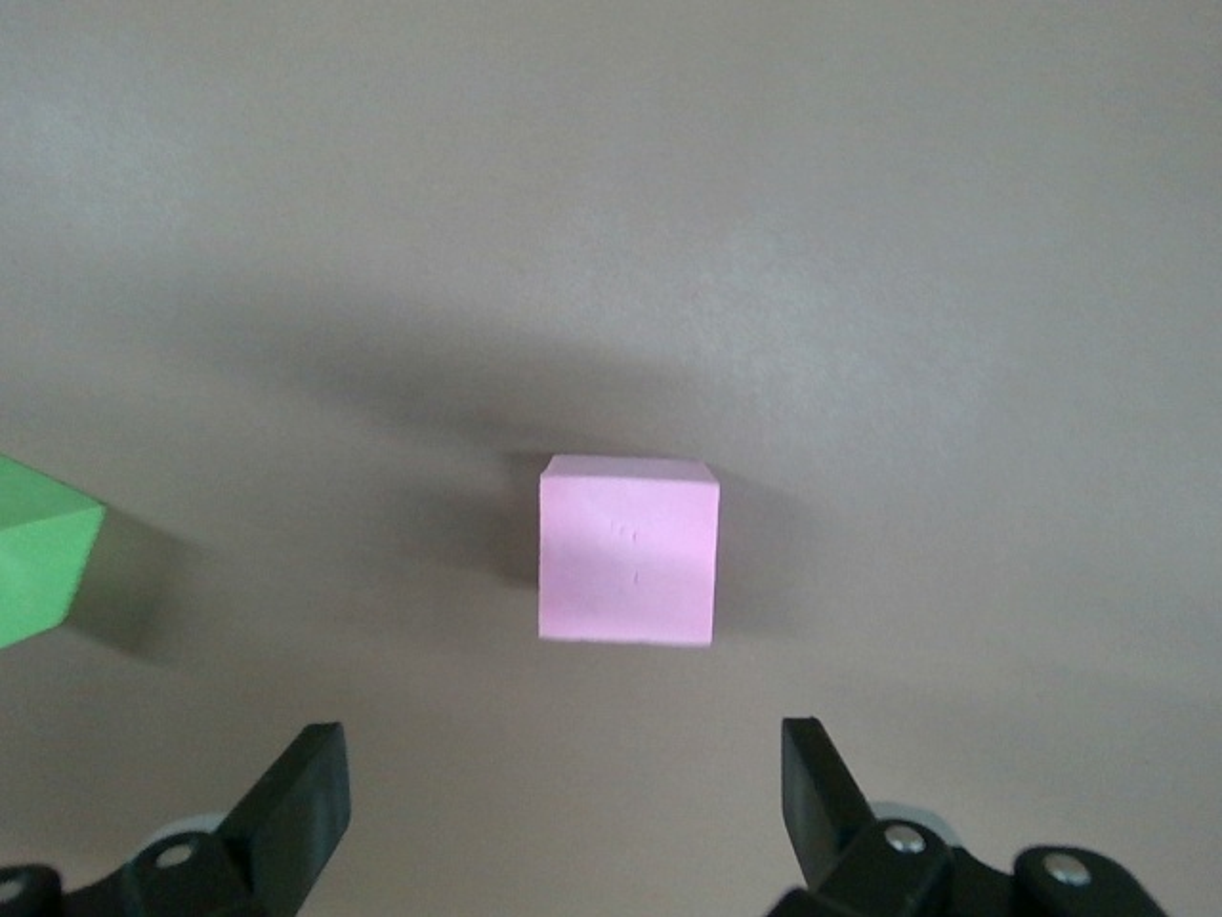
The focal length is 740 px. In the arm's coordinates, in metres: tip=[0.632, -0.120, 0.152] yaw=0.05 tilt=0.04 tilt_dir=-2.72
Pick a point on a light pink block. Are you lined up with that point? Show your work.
Light pink block: at (629, 549)
Going straight down, the gripper lands at: (591, 591)
Gap right in the image ≈ 0.014 m
Gap up in the image ≈ 0.015 m
Image right, in the arm's axes = (cos(yaw), sin(yaw)) = (cos(0.05), sin(0.05)) = (0.999, 0.050)
Image up, in the arm's axes = (-sin(yaw), cos(yaw)) = (-0.050, 0.999)
Move = gap right × image right + gap up × image up = 0.014 × (0.999, 0.050) + 0.015 × (-0.050, 0.999) = (0.013, 0.016) m
Target = tip + move = (0.632, -0.120) + (0.013, 0.016) = (0.645, -0.104) m
Length of the move = √(0.013² + 0.016²) = 0.021 m
Lined up (within 0.02 m)? 0.021 ≥ 0.02, so no
